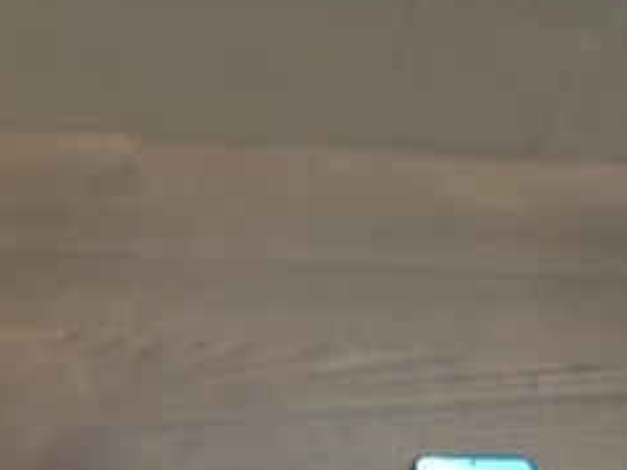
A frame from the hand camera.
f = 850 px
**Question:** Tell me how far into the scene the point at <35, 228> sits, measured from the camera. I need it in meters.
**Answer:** The depth is 0.660 m.

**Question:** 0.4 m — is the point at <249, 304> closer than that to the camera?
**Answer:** No.

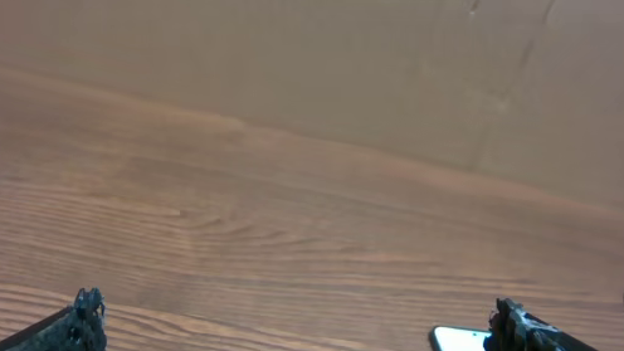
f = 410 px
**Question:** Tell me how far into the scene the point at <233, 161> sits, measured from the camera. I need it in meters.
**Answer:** The depth is 0.499 m.

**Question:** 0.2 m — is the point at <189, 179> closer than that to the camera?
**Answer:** No.

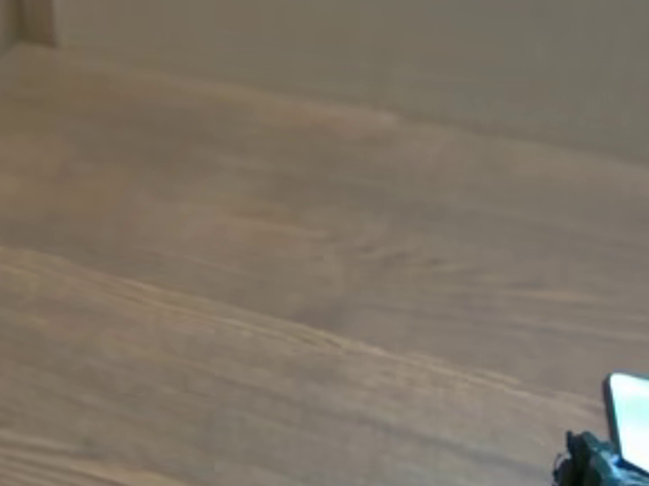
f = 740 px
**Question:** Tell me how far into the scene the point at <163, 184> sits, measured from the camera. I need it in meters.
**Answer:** The depth is 0.702 m.

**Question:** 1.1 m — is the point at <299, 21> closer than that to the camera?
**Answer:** Yes.

